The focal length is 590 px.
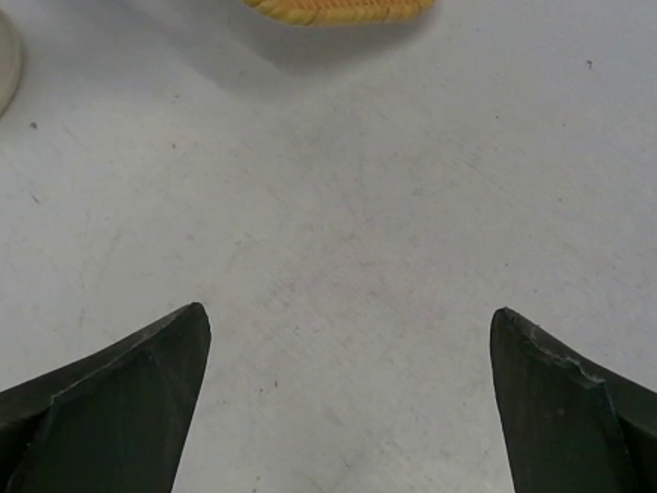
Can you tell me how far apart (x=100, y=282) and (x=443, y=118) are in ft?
0.820

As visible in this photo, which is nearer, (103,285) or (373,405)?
(373,405)

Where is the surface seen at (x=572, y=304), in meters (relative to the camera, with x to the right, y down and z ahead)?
(0.142, 0.034, 0.330)

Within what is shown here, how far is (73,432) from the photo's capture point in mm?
86

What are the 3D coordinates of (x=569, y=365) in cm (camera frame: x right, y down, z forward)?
(4.3, 2.1, 10.1)

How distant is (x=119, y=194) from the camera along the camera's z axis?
0.394m

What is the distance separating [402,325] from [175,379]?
0.714 ft

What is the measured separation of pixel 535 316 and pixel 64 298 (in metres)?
0.277

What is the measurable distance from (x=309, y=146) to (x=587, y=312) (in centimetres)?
21.0

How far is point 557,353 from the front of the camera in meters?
0.107

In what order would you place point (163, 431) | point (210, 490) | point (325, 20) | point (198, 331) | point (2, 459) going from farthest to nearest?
1. point (325, 20)
2. point (210, 490)
3. point (198, 331)
4. point (163, 431)
5. point (2, 459)

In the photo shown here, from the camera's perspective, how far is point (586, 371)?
0.098 meters

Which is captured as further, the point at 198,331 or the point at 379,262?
the point at 379,262

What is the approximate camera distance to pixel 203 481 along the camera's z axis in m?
0.296

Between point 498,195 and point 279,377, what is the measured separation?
0.590 feet

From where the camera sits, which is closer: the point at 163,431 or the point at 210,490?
the point at 163,431

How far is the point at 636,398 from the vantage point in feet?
0.281

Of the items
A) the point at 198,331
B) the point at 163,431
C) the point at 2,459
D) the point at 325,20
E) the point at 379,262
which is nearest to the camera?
the point at 2,459

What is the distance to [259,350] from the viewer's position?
0.330 m

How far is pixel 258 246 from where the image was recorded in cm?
36.6

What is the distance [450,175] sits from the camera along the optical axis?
0.384 m

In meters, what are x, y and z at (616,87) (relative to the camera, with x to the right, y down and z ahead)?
(0.211, -0.117, 0.415)

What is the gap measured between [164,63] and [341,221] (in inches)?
7.93
